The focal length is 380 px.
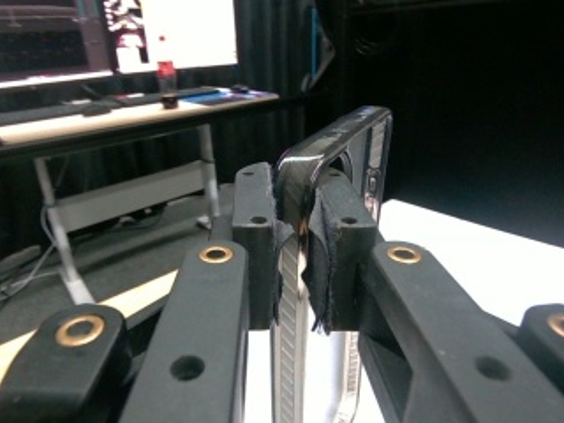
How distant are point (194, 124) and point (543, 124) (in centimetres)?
98.8

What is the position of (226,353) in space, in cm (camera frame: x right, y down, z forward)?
(-0.8, 2.0, 5.3)

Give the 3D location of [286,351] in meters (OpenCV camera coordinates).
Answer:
(0.001, 0.041, 0.113)

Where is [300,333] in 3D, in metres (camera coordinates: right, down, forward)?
(0.005, 0.035, 0.110)

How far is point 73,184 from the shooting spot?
5.889 feet

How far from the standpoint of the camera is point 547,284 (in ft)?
1.569

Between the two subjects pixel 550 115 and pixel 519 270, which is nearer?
pixel 519 270

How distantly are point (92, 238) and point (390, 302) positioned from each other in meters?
2.225

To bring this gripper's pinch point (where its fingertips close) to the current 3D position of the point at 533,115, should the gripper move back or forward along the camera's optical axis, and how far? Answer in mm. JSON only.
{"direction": "forward", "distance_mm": 911}

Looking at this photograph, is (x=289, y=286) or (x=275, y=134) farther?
(x=275, y=134)

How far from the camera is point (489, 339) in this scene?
57 mm

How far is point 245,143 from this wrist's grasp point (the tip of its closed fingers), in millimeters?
2528

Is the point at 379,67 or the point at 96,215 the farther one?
the point at 96,215

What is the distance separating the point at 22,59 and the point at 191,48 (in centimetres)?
67.6

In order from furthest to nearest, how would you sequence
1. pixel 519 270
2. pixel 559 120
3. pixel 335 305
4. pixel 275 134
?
pixel 275 134 → pixel 559 120 → pixel 519 270 → pixel 335 305

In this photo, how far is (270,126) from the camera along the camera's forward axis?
2.673 m

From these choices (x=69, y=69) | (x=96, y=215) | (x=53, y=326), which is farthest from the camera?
(x=96, y=215)

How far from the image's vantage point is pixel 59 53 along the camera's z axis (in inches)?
54.81

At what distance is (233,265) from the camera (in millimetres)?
73

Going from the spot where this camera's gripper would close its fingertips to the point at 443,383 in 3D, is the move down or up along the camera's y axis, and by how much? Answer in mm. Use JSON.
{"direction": "down", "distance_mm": 21}

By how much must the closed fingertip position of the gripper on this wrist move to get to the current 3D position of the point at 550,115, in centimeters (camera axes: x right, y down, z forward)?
(66.8, -24.3, 87.5)

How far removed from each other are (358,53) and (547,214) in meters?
0.869

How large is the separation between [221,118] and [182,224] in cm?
101.3

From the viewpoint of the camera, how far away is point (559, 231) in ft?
3.386

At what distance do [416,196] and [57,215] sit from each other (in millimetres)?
1427

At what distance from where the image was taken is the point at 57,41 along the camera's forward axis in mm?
1375

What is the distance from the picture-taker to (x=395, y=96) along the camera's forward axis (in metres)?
1.399
